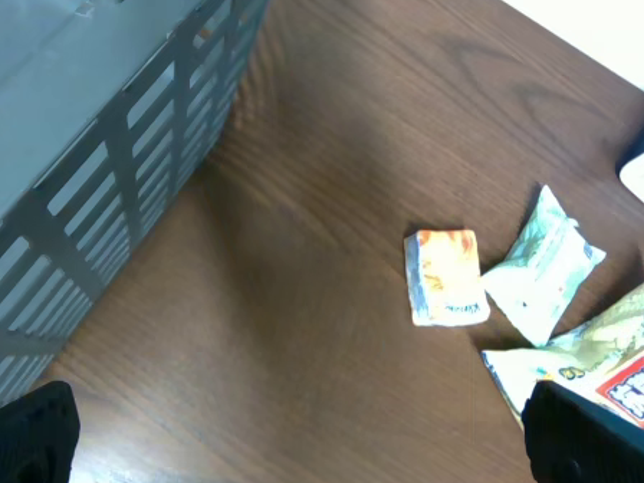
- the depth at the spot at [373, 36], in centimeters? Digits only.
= 45.3
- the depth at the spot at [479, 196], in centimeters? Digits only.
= 43.2
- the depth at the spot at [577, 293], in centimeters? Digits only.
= 43.1
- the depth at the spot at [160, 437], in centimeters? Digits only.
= 30.7
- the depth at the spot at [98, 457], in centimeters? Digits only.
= 29.4
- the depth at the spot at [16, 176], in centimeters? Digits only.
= 8.1
